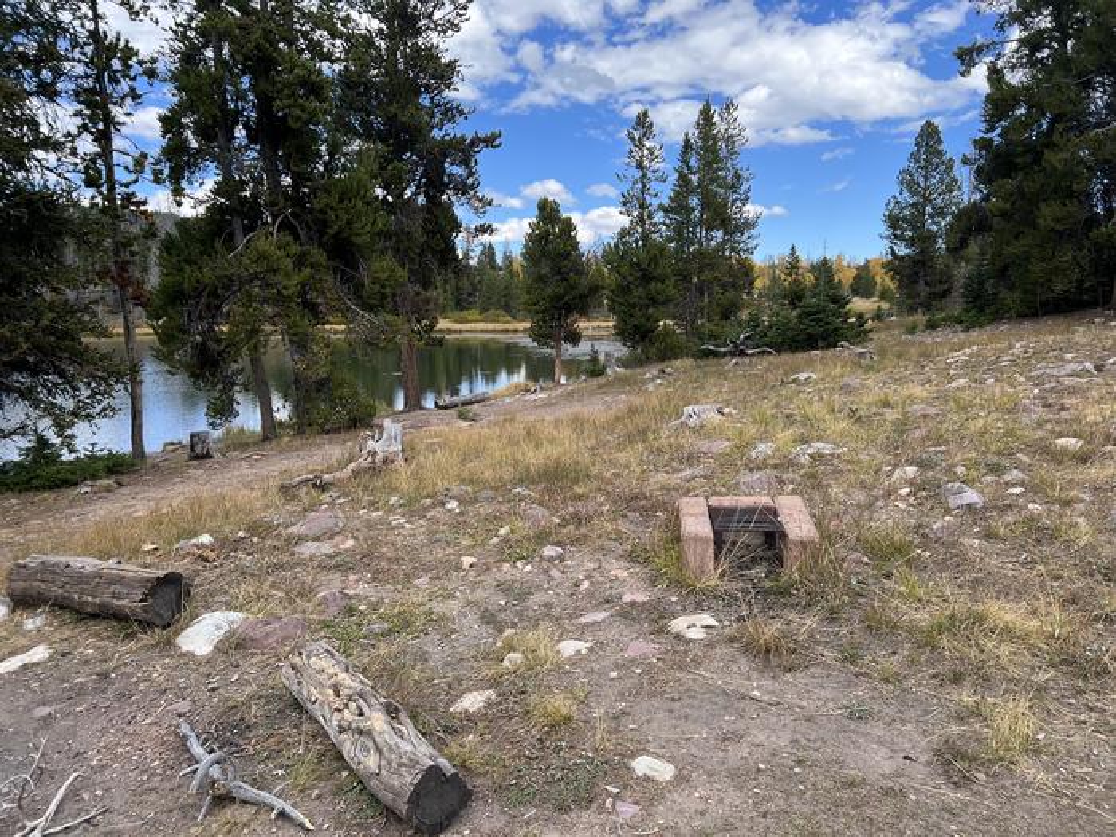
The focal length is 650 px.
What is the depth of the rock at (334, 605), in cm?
463.7
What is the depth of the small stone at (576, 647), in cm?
383.4
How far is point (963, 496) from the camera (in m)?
5.29
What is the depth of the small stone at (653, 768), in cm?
276.0
